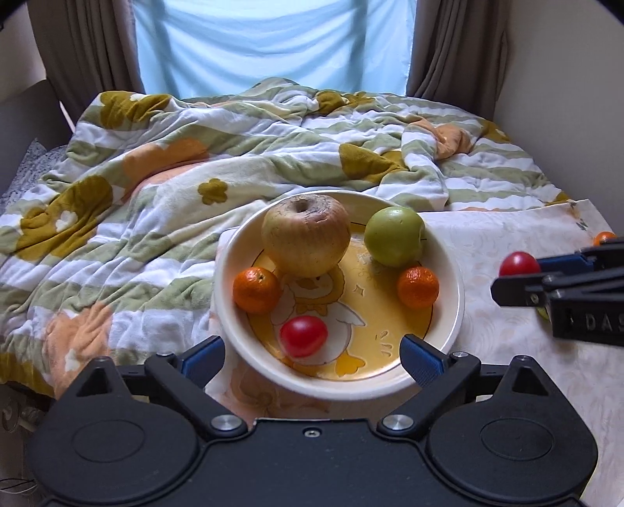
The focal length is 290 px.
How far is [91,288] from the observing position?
462 millimetres

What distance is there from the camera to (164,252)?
20.54 inches

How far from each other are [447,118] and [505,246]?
877mm

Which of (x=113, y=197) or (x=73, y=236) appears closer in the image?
(x=73, y=236)

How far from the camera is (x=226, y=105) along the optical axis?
696mm

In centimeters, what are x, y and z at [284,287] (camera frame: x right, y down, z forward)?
(-2.3, 1.2, 24.2)

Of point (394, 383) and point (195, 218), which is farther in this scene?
point (195, 218)

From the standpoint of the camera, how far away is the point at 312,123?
2.788 feet

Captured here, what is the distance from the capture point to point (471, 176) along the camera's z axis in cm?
70.8

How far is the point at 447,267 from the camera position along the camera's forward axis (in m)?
0.225

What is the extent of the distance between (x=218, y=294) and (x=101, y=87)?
129.7cm

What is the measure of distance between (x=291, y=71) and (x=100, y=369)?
56.05 inches

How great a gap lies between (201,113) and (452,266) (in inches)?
28.11

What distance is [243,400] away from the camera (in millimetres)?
187

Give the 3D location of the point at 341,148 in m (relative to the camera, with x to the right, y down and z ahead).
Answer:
(0.069, -0.288, 0.632)

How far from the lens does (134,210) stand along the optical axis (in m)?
0.566

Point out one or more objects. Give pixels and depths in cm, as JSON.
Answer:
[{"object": "small red fruit", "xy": [303, 336], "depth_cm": 19.3}, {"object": "bowl", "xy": [454, 312], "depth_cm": 19.7}]

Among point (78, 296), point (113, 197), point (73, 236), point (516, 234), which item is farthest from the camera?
point (113, 197)
